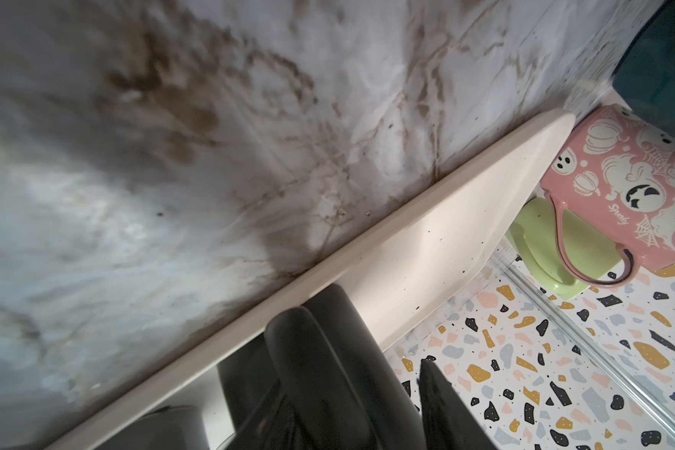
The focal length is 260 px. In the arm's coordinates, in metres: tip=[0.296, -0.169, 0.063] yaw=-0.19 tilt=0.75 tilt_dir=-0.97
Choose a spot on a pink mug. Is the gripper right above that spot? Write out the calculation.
Pink mug: at (649, 190)
Going straight down, the gripper lands at: (305, 282)
Offset right in the image ≈ 0.250 m
Offset up in the image ≈ -0.035 m, ignoring height (the point only appears above the landing spot because of the viewpoint)
Image right, in the arm's axes = (cos(yaw), sin(yaw)) = (cos(-0.19), sin(-0.19)) = (0.982, -0.189)
Image up, in the arm's axes = (-sin(yaw), cos(yaw)) = (0.189, 0.982)
Move = offset right × image right + offset up × image up = 0.250 × (0.982, -0.189) + (-0.035) × (0.189, 0.982) = (0.239, -0.082) m
New position = tip + move = (0.296, -0.169) + (0.239, -0.082) = (0.535, -0.251) m
Length of the move = √(0.239² + (-0.082)²) = 0.253 m
Lined up (within 0.02 m)? 0.253 ≥ 0.02, so no
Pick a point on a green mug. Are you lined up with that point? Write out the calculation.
Green mug: at (532, 232)
Going straight down, the gripper lands at: (305, 282)
Offset right in the image ≈ 0.255 m
Offset up in the image ≈ -0.140 m, ignoring height (the point only appears above the landing spot because of the viewpoint)
Image right, in the arm's axes = (cos(yaw), sin(yaw)) = (cos(-0.19), sin(-0.19)) = (0.982, -0.189)
Image up, in the arm's axes = (-sin(yaw), cos(yaw)) = (0.189, 0.982)
Move = offset right × image right + offset up × image up = 0.255 × (0.982, -0.189) + (-0.140) × (0.189, 0.982) = (0.224, -0.186) m
New position = tip + move = (0.296, -0.169) + (0.224, -0.186) = (0.520, -0.355) m
Length of the move = √(0.224² + (-0.186)²) = 0.291 m
Lined up (within 0.02 m)? 0.291 ≥ 0.02, so no
